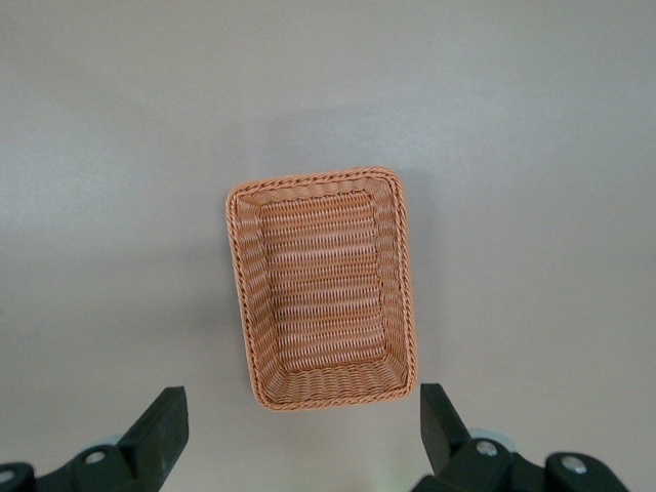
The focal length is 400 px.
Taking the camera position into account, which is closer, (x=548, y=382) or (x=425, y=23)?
(x=425, y=23)

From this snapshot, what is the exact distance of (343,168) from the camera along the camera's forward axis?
0.584m

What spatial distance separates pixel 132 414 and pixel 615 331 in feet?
2.587

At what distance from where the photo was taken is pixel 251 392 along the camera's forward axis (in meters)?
0.636

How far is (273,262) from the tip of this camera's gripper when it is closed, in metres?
0.447

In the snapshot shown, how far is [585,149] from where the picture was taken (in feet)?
1.889

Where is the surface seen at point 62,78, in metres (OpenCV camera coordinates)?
(-0.390, -0.246, 0.570)

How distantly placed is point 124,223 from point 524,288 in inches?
24.44

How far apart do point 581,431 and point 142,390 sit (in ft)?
2.370

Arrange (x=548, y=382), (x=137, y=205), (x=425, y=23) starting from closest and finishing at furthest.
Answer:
1. (x=425, y=23)
2. (x=137, y=205)
3. (x=548, y=382)

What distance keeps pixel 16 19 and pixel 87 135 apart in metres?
0.180

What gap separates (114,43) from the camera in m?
0.562

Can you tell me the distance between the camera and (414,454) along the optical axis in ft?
2.122

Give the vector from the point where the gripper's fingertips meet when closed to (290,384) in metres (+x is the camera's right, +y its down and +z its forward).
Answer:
(-0.052, 0.155, 0.456)

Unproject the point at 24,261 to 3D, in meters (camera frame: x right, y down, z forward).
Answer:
(-0.475, 0.022, 0.609)

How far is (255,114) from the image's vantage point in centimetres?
57.4

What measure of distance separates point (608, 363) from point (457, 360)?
24.2 centimetres

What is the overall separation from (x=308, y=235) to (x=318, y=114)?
176mm

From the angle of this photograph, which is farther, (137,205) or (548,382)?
(548,382)

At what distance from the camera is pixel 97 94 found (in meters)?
0.572

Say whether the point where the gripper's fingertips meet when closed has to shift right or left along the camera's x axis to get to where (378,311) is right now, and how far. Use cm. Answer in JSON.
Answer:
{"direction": "right", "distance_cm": 8.5}

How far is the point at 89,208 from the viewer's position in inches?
23.49

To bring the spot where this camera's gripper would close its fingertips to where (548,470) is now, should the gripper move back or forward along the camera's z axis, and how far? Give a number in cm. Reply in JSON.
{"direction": "back", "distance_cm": 6.6}

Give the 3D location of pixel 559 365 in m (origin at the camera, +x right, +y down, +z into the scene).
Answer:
(0.366, 0.189, 0.629)

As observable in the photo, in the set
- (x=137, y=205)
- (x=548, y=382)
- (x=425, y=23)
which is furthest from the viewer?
(x=548, y=382)

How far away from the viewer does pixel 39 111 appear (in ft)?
1.891

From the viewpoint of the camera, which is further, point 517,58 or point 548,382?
point 548,382
